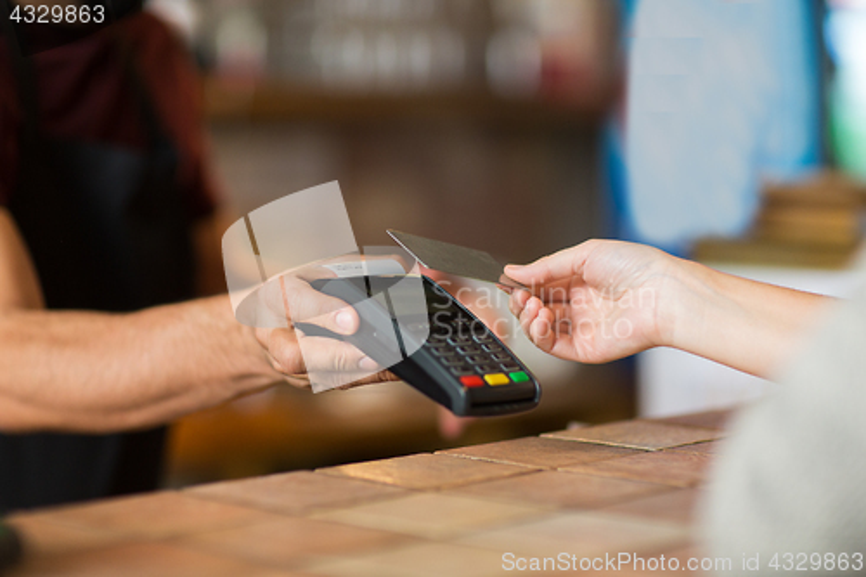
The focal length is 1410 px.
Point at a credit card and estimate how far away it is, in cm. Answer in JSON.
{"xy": [454, 259], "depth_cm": 81.4}
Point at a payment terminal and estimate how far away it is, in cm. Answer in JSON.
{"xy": [432, 345], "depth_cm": 76.3}
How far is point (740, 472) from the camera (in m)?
0.550
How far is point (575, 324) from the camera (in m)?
0.918
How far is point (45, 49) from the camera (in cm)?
114.9
